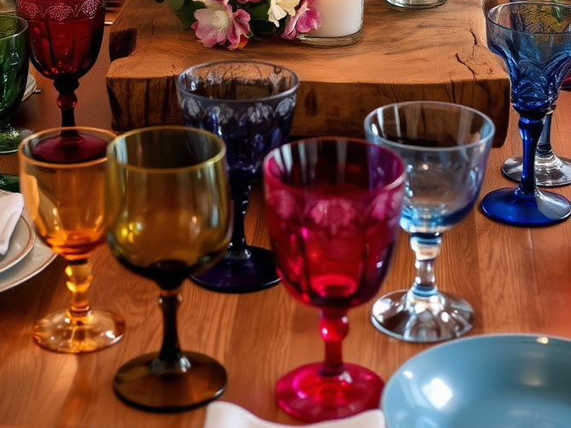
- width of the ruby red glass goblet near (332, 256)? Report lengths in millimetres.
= 71
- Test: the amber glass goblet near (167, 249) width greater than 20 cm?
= no
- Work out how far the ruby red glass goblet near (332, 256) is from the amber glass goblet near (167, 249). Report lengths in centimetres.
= 11.1
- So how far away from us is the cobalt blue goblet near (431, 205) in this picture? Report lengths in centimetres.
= 127.4
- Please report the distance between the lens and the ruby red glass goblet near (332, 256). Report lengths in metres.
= 1.195
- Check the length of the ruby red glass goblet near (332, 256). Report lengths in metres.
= 0.173
